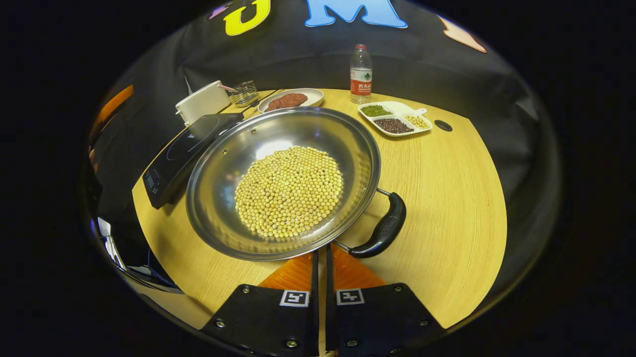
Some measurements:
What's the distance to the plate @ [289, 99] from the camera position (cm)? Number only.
43.0

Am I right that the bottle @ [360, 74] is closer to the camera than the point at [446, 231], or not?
nope

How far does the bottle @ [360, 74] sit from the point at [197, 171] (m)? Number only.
0.448

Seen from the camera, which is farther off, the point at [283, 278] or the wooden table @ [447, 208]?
wooden table @ [447, 208]

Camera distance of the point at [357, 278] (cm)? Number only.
8.3

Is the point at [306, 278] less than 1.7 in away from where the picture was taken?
nope

